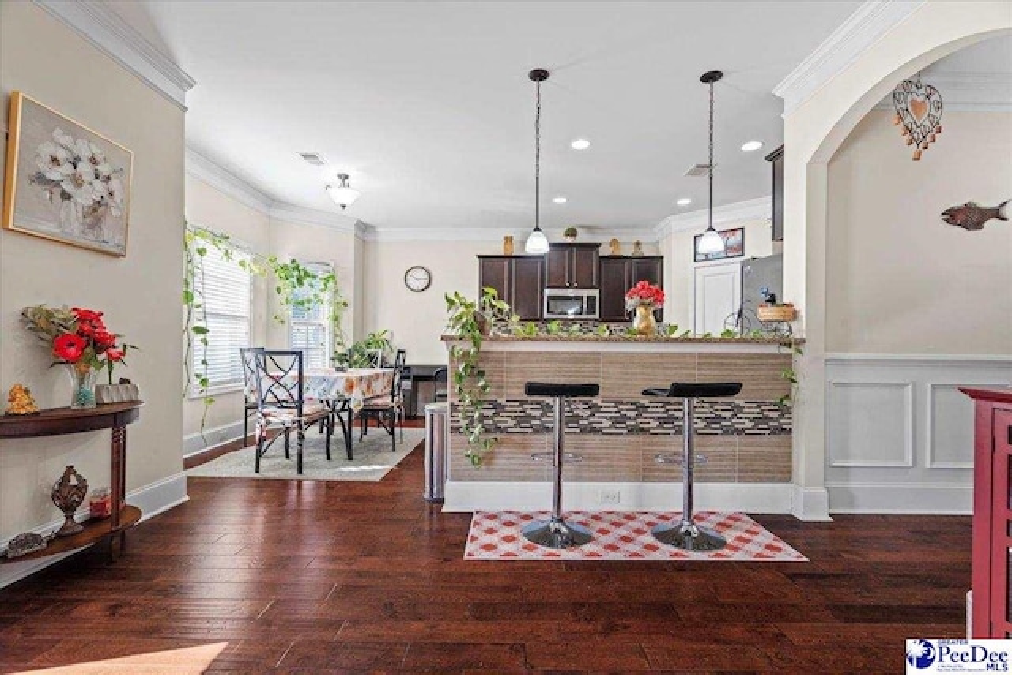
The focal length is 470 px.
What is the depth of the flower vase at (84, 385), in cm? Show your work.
Endpoints: (82, 363), (82, 408)
Real size ≈ 21.9 cm
Apparent size = 408 − 363 = 45 px
Distance = focal length × real size ÷ apparent size = 470 × 21.9 ÷ 45 = 228.7 cm
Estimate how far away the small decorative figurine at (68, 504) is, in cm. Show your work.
Endpoints: (73, 465), (62, 536)
Real size ≈ 34.1 cm
Apparent size = √((73 − 62)² + (536 − 465)²) = 72 px
Distance = focal length × real size ÷ apparent size = 470 × 34.1 ÷ 72 = 222.6 cm
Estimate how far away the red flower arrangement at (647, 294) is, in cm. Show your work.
Endpoints: (625, 296), (665, 296)
Real size ≈ 27.3 cm
Apparent size = 665 − 625 = 40 px
Distance = focal length × real size ÷ apparent size = 470 × 27.3 ÷ 40 = 320.8 cm
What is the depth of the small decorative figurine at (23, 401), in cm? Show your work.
Endpoints: (5, 408), (37, 408)
Real size ≈ 14.2 cm
Apparent size = 37 − 5 = 32 px
Distance = focal length × real size ÷ apparent size = 470 × 14.2 ÷ 32 = 208.6 cm
